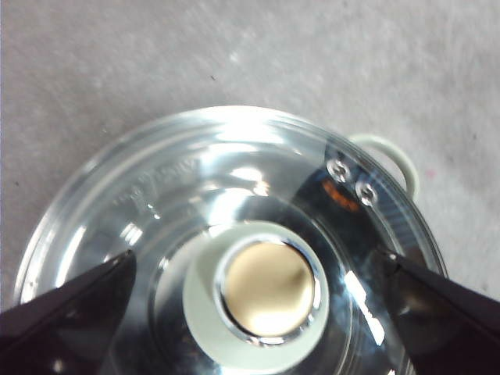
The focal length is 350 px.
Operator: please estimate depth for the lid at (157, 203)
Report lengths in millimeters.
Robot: 252 mm
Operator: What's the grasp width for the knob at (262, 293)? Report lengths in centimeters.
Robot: 3.9 cm
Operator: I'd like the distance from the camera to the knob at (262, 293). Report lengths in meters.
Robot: 0.150 m
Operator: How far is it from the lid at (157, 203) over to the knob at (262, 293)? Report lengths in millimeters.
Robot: 130 mm
